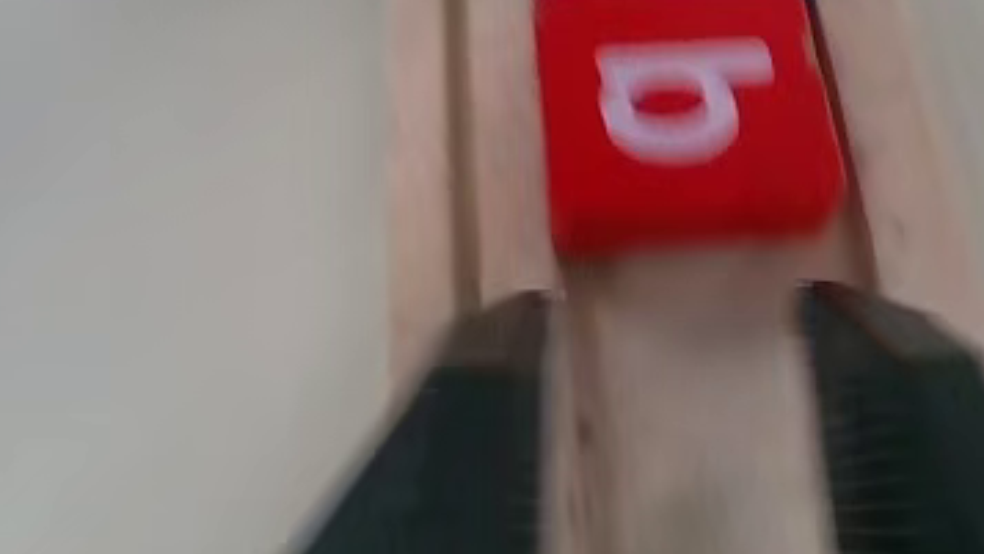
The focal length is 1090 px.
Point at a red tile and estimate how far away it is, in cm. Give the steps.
Location: (684, 108)
Edge pixels: (543, 121), (826, 97)
Apparent size = √((826 − 543)² + (121 − 97)²) = 284 px
Real size ≈ 3.0 cm
Distance from the camera = focal length × real size ÷ apparent size = 1090 × 3.0 ÷ 284 = 11.5 cm
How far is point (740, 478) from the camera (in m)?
0.105
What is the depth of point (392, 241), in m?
0.123
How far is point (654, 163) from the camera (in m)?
0.112
